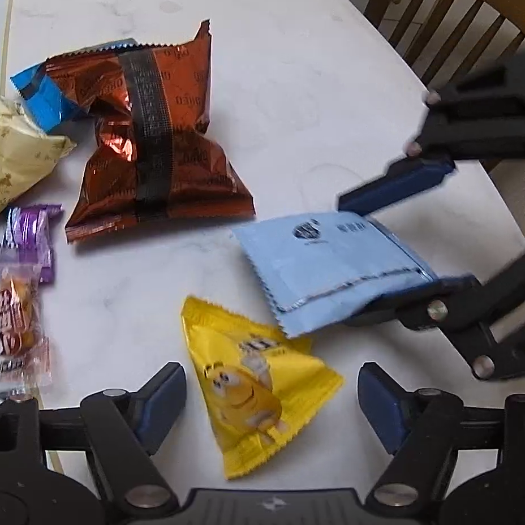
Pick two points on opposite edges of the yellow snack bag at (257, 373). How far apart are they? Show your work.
True size ≈ 3.9 cm
Endpoints: (202, 390), (314, 357)
Size in pixels = √((314 - 202)² + (390 - 357)²) = 117 px
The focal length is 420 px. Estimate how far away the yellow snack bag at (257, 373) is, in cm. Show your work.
Depth = focal length × true size / size in pixels = 420 × 3.9 / 117 = 14.0 cm
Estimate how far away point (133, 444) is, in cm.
7.5
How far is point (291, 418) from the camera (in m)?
0.135
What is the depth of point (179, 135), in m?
0.159
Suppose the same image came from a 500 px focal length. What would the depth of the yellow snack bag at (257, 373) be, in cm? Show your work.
Depth = focal length × true size / size in pixels = 500 × 3.9 / 117 = 16.7 cm
